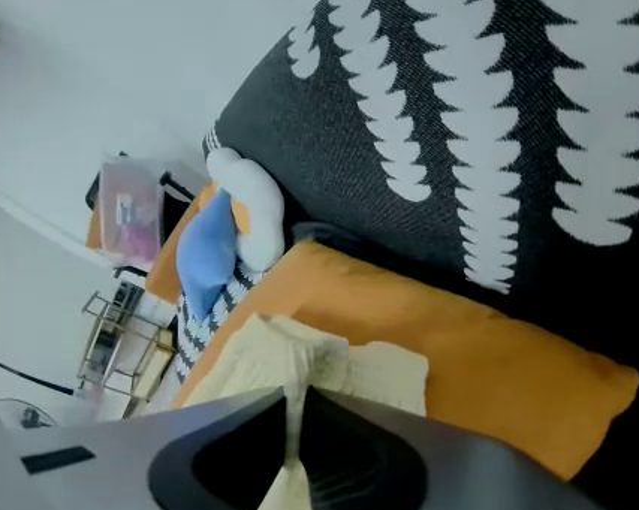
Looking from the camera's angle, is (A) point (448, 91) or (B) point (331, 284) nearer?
(A) point (448, 91)

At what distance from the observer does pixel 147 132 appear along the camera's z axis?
1.141m

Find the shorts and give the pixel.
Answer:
(368, 374)

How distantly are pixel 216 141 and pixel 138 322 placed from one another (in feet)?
5.888

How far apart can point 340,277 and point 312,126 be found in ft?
0.516

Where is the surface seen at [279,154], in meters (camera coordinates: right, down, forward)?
(-0.059, -0.152, 0.325)

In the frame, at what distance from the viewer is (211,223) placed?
496mm

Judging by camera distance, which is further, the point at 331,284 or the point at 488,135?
the point at 331,284

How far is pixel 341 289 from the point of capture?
0.210 meters

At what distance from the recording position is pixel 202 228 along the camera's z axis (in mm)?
493

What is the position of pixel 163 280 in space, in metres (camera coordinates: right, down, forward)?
(-0.643, 0.096, 0.803)

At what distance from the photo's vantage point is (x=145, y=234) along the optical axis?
0.987 m

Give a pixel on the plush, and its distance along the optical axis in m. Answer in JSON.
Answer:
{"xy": [210, 250], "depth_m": 0.488}

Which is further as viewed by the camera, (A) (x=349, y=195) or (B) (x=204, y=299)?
(B) (x=204, y=299)

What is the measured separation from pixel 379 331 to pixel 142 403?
2573 mm

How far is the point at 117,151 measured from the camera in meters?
1.078

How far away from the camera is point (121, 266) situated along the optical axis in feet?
3.080

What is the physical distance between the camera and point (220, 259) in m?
0.480

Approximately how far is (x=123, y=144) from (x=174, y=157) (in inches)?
14.26
